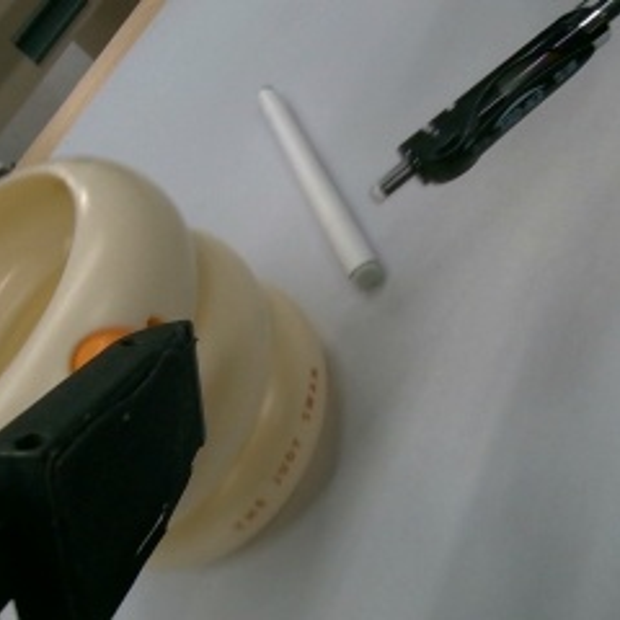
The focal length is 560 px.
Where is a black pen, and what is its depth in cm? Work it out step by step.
Pixel: (448, 145)
Opposite edges: (493, 73), (525, 114)
Span in pixels = √((525 - 493)² + (114 - 73)²) = 52 px
Real span ≈ 1.2 cm
Depth = focal length · real span / span in pixels = 560 · 1.2 / 52 = 12.9 cm
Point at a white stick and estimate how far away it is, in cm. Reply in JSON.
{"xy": [357, 254], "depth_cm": 20.9}
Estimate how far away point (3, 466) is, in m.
0.057
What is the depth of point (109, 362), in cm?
7.5
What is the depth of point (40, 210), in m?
0.159
